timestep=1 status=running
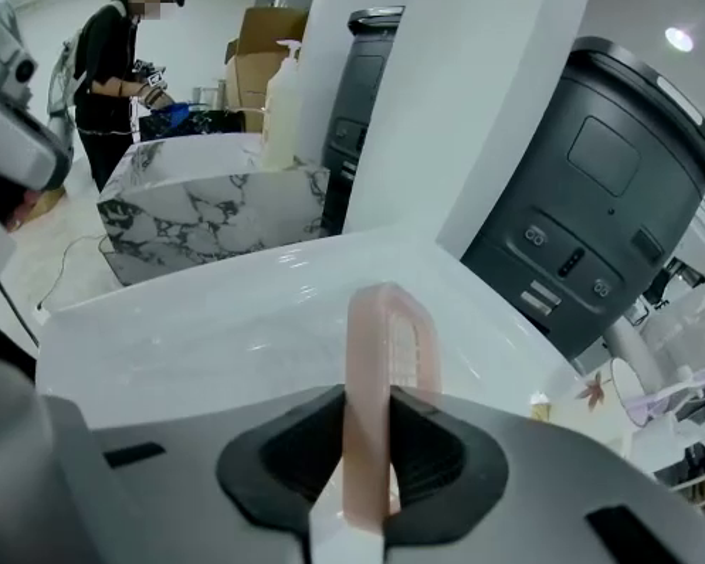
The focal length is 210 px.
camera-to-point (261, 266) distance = 8 inches.
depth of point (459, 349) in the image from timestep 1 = 9 inches.
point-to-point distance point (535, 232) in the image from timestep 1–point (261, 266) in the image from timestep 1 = 23 inches.
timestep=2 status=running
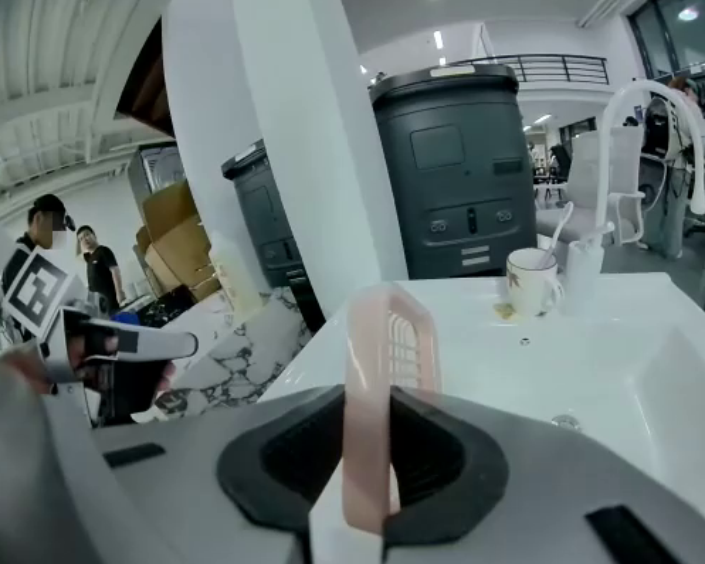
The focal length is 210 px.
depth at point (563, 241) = 28 inches.
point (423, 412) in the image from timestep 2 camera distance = 3 inches.
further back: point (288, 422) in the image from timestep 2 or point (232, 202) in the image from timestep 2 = Point (232, 202) in the image from timestep 2.
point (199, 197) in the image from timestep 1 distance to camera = 13 inches.
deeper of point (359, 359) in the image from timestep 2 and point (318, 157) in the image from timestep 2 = Point (318, 157) in the image from timestep 2.
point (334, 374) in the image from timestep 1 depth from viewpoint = 8 inches.
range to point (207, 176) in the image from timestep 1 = 12 inches.
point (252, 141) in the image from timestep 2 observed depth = 48 inches.
